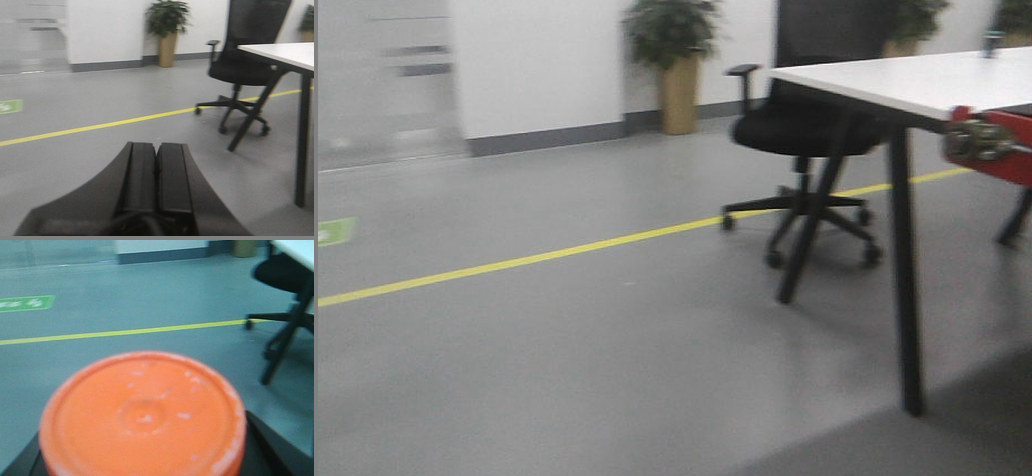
the orange capacitor at (142, 425) distance from lens: 0.076 m.
the spot at pixel (55, 282) compared to the spot at pixel (110, 397), nearer: The spot at pixel (110, 397).
3D distance between the orange capacitor at (142, 425) and the spot at pixel (188, 423): 0.011 m.
the spot at pixel (188, 423) distance to camera: 0.077 m.
the spot at pixel (79, 297) z-depth: 2.682 m.
